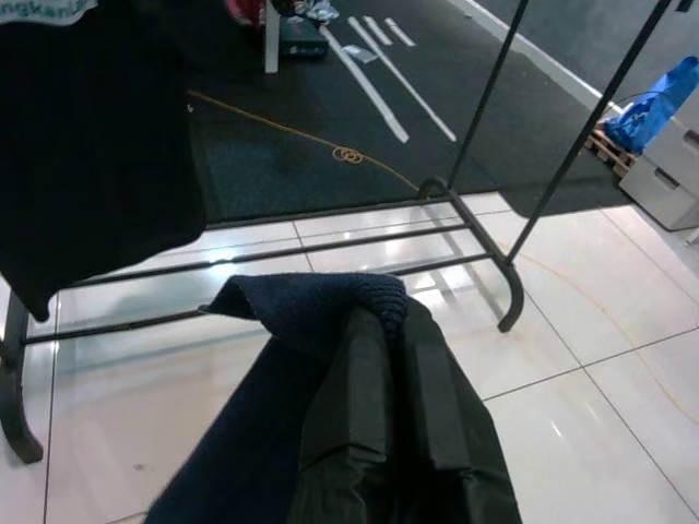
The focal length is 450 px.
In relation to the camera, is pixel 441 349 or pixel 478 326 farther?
pixel 478 326

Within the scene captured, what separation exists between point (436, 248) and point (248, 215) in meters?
0.500

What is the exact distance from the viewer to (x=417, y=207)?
50.54 inches

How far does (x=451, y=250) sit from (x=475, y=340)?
278mm

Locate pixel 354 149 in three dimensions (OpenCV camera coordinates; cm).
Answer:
(-0.1, -35.1, 140.6)

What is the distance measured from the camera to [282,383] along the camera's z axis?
4.64 inches

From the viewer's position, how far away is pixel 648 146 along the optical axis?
1.563 meters

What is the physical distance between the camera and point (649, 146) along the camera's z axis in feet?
5.111

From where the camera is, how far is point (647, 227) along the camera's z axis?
1502mm

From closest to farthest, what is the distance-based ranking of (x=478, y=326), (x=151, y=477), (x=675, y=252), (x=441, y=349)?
(x=441, y=349)
(x=151, y=477)
(x=478, y=326)
(x=675, y=252)

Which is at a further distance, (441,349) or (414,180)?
(414,180)

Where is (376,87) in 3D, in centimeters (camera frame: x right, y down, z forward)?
(8.3, -66.5, 171.2)

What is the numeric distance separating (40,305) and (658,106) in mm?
2015

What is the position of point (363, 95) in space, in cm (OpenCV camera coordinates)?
(3.1, -61.2, 165.0)

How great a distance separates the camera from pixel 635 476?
2.892 ft

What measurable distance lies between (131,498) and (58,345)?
32.7 cm

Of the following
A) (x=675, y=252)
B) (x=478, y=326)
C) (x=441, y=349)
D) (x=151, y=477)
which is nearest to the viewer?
(x=441, y=349)

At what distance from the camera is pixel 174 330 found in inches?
34.84

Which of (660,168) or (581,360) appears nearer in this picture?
(581,360)

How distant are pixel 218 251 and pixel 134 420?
1.354 feet

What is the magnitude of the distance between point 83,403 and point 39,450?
92mm

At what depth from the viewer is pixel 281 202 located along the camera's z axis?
1180 millimetres

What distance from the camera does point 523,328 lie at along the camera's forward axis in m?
1.072
